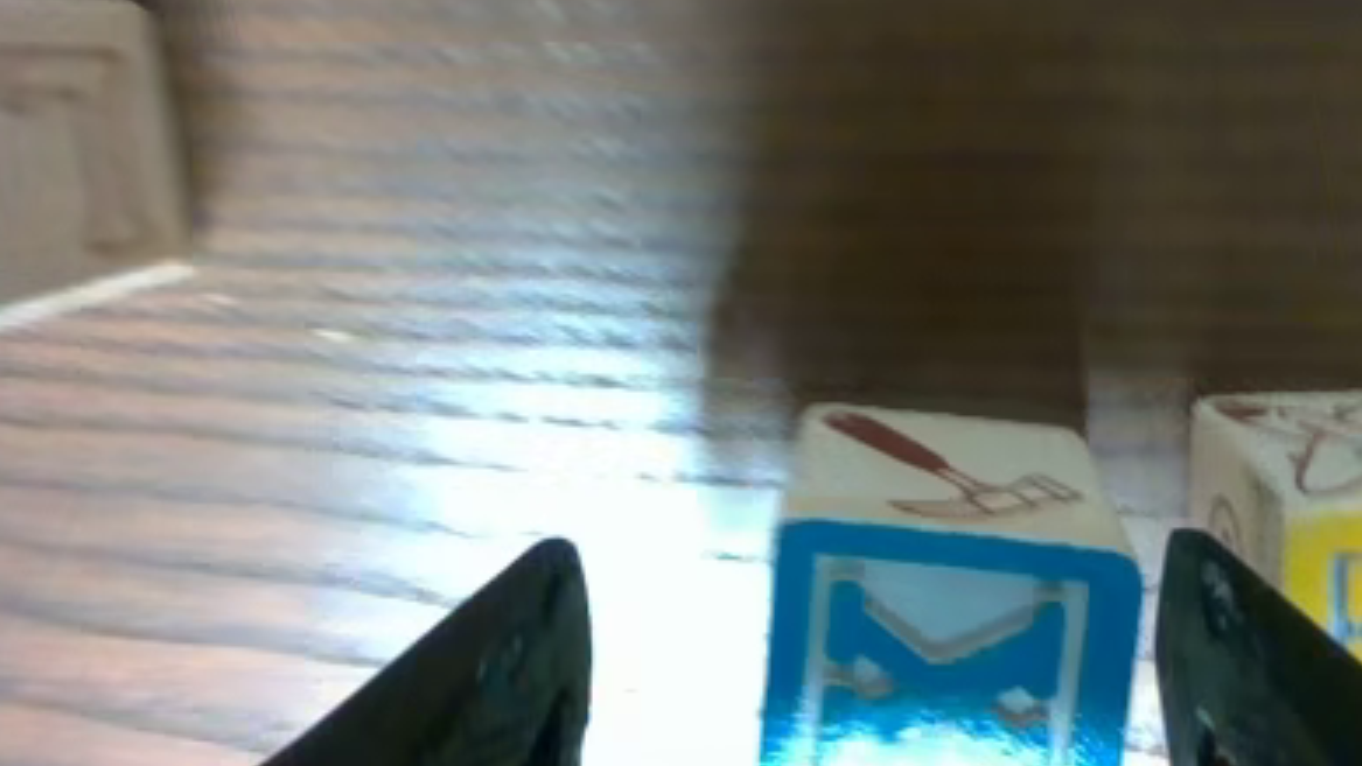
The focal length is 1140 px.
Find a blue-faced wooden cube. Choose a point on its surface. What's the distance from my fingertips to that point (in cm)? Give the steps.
Where the fingertips would meet: at (852, 636), depth: about 9.5 cm
Blue-faced wooden cube: at (954, 578), depth: about 9.2 cm
Ahead = object depth - fingertip depth = 9.2 - 9.5 = -0.3 cm
Right of the fingertips: about 0.8 cm
Down from the fingertips: about -0.6 cm
Straight-line distance = sqrt(ahead^2 + right^2 + down^2) = sqrt((-0.3)^2 + 0.8^2 + (-0.6)^2) = 1.0 cm
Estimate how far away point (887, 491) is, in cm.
9.9
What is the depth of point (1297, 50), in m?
0.11
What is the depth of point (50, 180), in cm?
10.4
